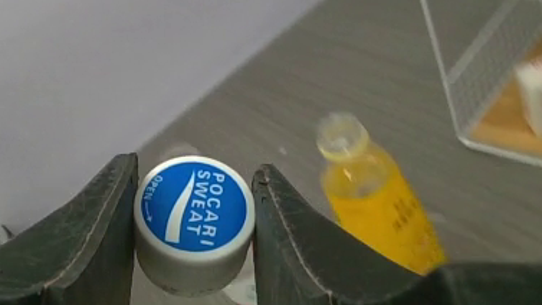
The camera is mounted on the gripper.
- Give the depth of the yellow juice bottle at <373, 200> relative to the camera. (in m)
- 0.352 m from the camera.
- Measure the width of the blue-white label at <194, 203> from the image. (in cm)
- That'd be about 2.4 cm.
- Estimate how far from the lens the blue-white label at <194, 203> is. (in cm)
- Somewhere near 13.0 cm.
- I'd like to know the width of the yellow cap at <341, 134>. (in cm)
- Looks like 3.1 cm.
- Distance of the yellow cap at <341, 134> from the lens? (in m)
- Maybe 0.348 m.
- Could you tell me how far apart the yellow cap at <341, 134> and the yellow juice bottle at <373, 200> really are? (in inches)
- Approximately 1.8 in.
